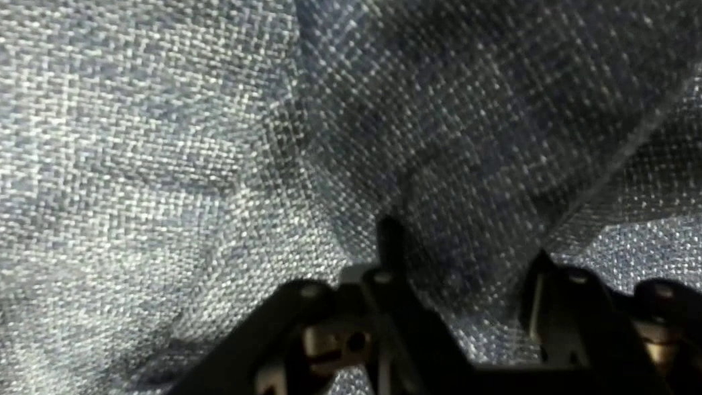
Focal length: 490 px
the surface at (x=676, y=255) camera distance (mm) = 195
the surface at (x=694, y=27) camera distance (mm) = 112
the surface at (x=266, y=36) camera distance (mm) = 144
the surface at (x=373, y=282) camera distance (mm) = 126
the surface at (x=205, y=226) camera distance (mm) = 181
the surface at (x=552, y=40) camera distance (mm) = 115
